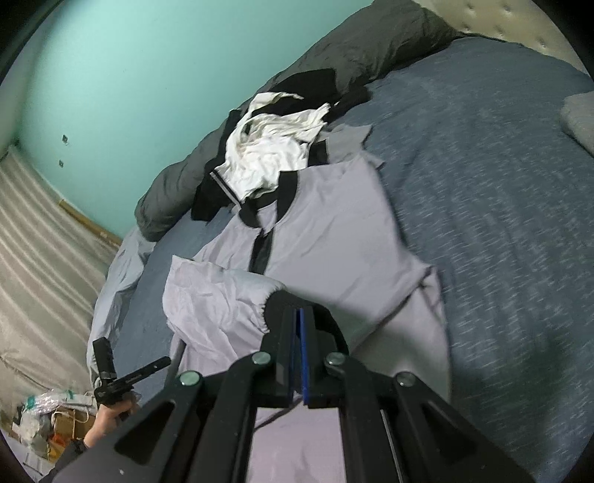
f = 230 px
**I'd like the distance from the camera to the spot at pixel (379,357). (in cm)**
19.7

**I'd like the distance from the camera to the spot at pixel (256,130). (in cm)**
58.5

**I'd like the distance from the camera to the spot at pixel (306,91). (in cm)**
65.8

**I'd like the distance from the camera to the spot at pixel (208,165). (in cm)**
60.9

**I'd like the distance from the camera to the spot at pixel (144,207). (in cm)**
107.2

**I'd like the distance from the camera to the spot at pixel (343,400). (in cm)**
6.0

